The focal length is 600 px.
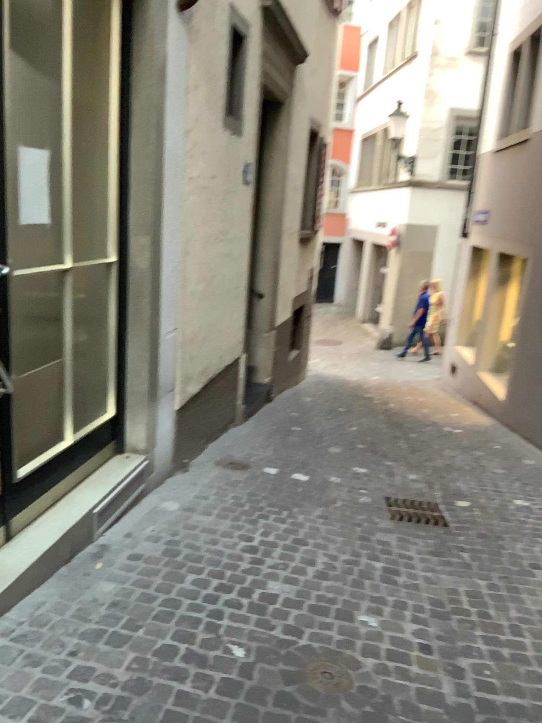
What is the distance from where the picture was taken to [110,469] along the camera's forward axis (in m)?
3.12

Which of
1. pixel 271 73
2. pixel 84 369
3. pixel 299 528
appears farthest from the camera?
pixel 271 73

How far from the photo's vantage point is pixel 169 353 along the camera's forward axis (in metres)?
3.39

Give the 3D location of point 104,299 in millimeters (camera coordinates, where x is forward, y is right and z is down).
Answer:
(3090, -846, -277)

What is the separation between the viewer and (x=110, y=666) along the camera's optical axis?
78.8 inches

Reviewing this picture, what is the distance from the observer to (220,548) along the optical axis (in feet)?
9.65

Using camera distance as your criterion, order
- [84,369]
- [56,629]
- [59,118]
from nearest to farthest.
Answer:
[56,629], [59,118], [84,369]

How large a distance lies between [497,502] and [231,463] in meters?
1.84

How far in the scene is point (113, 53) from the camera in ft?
8.78

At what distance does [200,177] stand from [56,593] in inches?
90.9

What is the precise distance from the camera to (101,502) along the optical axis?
9.37 ft

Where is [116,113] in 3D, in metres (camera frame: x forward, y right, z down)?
(2.83, -0.72, -1.12)

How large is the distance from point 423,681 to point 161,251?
2296mm

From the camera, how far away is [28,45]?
213 centimetres

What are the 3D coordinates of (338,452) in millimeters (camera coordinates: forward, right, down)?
(4914, 560, 799)

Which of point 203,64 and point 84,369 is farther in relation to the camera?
point 203,64

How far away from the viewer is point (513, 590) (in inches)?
116

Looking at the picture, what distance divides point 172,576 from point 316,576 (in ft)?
2.20

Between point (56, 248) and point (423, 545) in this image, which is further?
point (423, 545)

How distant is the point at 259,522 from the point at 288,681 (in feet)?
4.16

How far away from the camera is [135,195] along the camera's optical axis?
3.12 m

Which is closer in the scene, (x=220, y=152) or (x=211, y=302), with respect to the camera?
(x=220, y=152)

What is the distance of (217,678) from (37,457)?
1.20 metres
